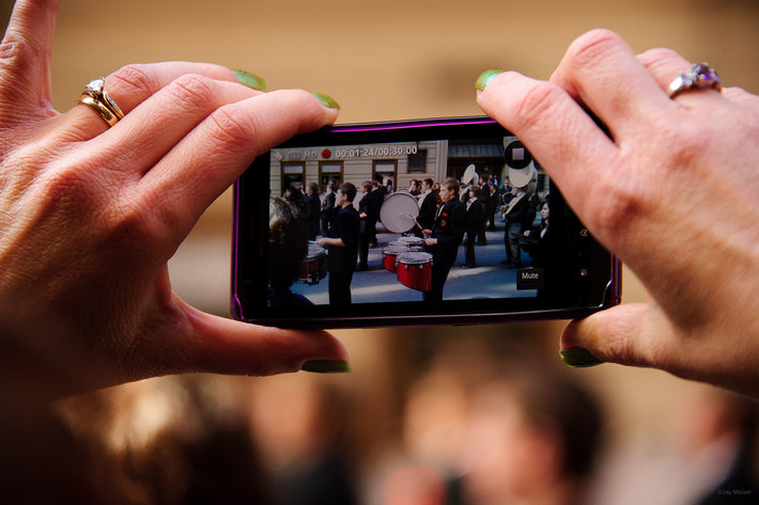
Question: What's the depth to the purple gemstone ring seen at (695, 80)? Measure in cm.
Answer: 15 cm

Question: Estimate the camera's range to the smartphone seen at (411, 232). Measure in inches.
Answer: 8 in

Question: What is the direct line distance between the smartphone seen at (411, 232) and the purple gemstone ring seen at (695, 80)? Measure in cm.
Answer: 10 cm

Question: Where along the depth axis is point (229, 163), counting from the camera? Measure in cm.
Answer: 16 cm

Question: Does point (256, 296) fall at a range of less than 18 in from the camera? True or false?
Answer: True

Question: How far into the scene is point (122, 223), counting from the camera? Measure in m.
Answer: 0.15 m

